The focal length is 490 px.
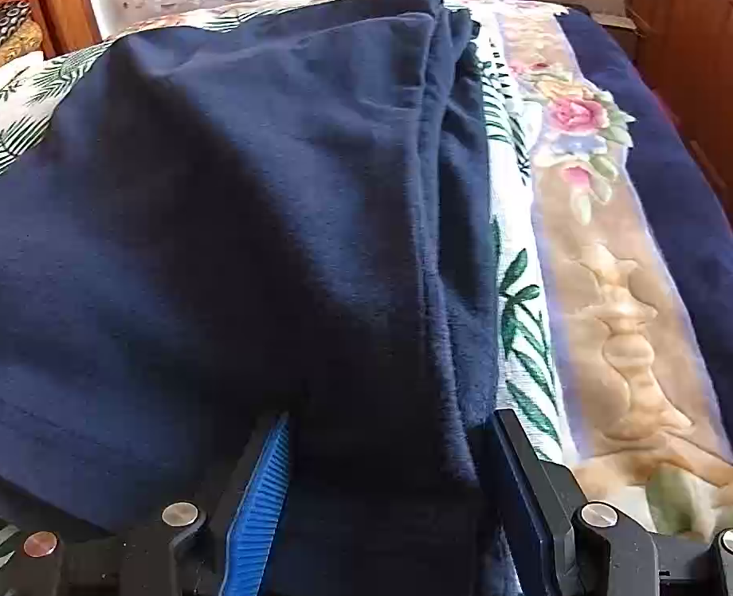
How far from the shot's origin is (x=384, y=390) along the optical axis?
10.1 centimetres

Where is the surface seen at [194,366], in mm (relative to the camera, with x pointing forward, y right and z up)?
(116, -41, -16)

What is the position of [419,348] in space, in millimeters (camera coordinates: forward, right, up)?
(100, 11, -10)

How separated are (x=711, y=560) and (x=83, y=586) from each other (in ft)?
0.32

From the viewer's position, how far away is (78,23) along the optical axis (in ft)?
5.64

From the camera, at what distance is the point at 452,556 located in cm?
9.1

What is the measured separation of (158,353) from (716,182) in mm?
1298

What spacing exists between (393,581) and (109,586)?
5.7 centimetres

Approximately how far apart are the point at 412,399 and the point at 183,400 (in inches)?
2.18

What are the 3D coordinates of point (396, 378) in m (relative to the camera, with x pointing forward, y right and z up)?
(0.101, 0.006, -0.016)

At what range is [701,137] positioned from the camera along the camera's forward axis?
1.03 metres

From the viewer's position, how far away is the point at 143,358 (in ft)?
0.39

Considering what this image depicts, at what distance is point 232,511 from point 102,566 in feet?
0.08

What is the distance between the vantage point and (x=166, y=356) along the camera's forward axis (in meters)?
0.12

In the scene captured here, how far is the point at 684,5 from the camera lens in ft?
3.23

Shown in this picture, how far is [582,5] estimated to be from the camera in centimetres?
163.6

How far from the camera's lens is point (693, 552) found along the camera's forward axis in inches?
2.40

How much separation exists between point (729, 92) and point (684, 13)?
30.3 centimetres
